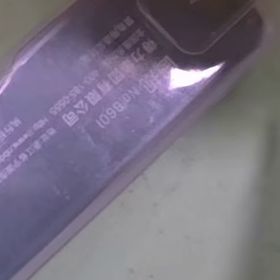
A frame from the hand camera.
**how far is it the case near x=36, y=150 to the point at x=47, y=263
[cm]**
~2.5 cm

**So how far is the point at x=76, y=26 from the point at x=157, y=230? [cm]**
~4.7 cm

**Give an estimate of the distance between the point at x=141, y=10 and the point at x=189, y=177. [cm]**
~3.8 cm

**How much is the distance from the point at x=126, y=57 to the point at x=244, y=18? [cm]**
~2.7 cm

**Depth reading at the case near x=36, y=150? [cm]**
~11.7 cm

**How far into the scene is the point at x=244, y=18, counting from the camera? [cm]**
~12.9 cm

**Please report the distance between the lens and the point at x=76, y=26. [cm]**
~12.2 cm

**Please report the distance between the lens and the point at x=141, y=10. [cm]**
~12.5 cm

